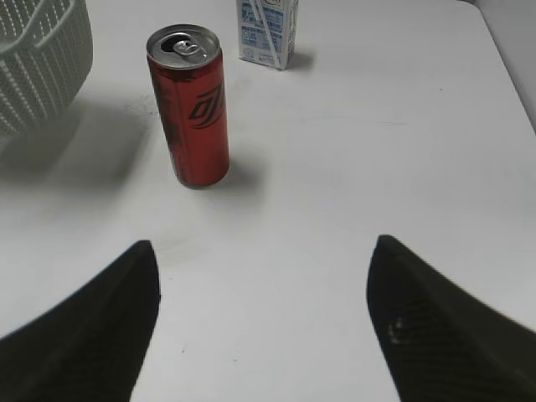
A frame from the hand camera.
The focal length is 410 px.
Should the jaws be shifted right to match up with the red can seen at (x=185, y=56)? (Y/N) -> N
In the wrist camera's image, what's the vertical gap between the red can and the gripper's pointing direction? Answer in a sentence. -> In the wrist camera image, the vertical offset of the red can from the gripper's pointing line is 37 millimeters up.
